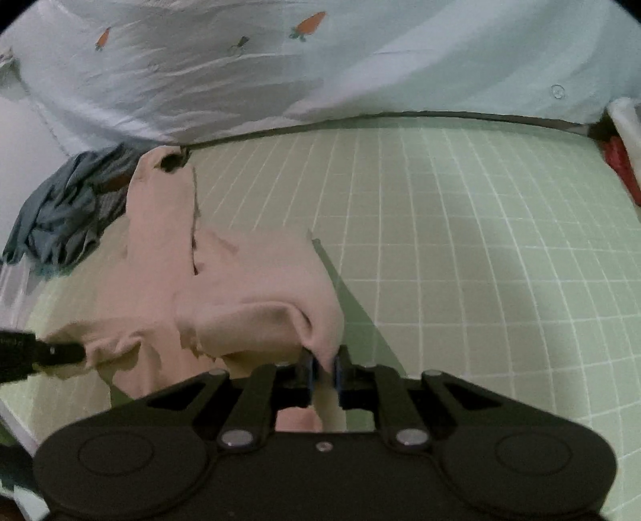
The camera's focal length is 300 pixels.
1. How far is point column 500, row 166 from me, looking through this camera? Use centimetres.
36.8 centimeters
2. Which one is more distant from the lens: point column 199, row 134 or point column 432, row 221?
point column 199, row 134
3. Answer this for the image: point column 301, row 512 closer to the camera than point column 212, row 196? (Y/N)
Y
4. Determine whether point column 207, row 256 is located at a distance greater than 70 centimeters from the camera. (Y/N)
N
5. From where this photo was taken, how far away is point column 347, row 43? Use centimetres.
36.6 centimeters
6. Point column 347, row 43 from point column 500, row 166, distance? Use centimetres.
30.9 centimeters
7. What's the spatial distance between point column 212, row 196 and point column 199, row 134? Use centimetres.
23.5 centimeters
